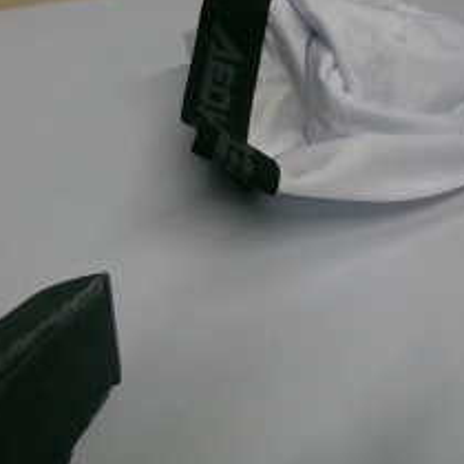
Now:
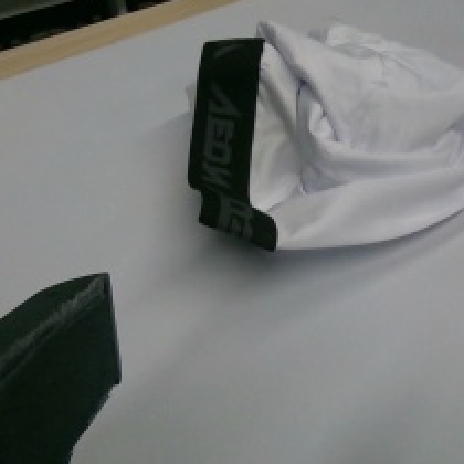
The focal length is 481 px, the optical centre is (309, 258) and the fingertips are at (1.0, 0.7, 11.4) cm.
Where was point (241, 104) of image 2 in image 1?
[245, 49]
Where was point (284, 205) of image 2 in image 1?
[286, 155]
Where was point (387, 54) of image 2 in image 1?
[406, 12]
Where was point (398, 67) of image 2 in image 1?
[418, 24]
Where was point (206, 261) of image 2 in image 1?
[200, 208]
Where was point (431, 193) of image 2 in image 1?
[444, 160]
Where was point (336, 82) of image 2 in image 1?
[351, 33]
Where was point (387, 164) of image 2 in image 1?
[401, 123]
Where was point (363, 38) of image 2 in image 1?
out of view
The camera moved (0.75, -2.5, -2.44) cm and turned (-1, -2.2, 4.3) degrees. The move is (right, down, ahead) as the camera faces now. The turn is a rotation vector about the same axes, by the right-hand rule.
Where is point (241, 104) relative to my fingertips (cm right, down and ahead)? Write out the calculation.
Same point in image 1: (245, 49)
Lens distortion: small
Corrected for the turn = (245, 49) rotated by (1, 2.2, -4.3) degrees = (247, 45)
Shift in y = 45 - 104 = -59 px
Pixels from centre = 45 - 258 = -213 px
Depth = (focal length * move down - pixels from centre * move ahead) / shift = (481 * (-2.5) - (-213) * (-2.44)) / (-59) = (-1202.5 - 519.72) / (-59) = -1722.22 / (-59) = 29.2 cm
Right of the camera = (x - centre x) * depth / focal length = (241 - 309) * 29.2 / 481 = -4.1 cm
Down from the camera = (y - centre y) * depth / focal length = (104 - 258) * 29.2 / 481 = -9.3 cm
From the fingertips = (right, down, depth) - fingertips = (-4.1, -9.3, 29.2) - (1.0, 0.7, 11.4) = (-5.1, -10.0, 17.8) cm
If I closed now, would that point be between the fingertips? no
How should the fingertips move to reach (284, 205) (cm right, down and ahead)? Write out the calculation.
Same point in image 1: (286, 155)
Lens distortion: small
Corrected for the turn = (286, 155) rotated by (1, 2.2, -4.3) degrees = (296, 148)
Shift in y = 148 - 205 = -57 px
Pixels from centre = 148 - 258 = -110 px
Depth = (focal length * move down - pixels from centre * move ahead) / shift = (481 * (-2.5) - (-110) * (-2.44)) / (-57) = (-1202.5 - 268.4) / (-57) = -1470.9 / (-57) = 25.8 cm
Right of the camera = (x - centre x) * depth / focal length = (284 - 309) * 25.8 / 481 = -1.3 cm
Down from the camera = (y - centre y) * depth / focal length = (205 - 258) * 25.8 / 481 = -2.8 cm
From the fingertips = (right, down, depth) - fingertips = (-1.3, -2.8, 25.8) - (1.0, 0.7, 11.4) = (-2.3, -3.5, 14.4) cm
If I closed now, would that point be between the fingertips? no
